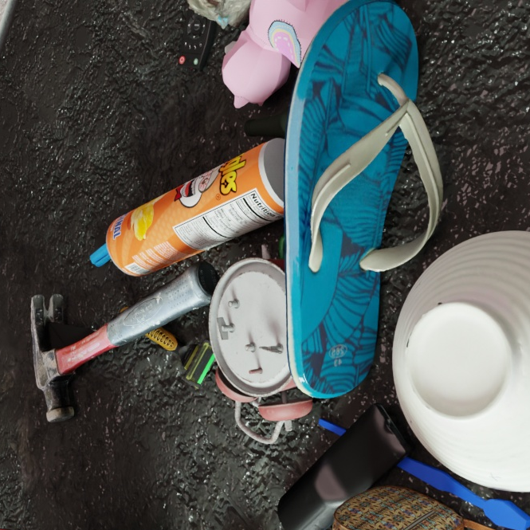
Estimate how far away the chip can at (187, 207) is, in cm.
66.0
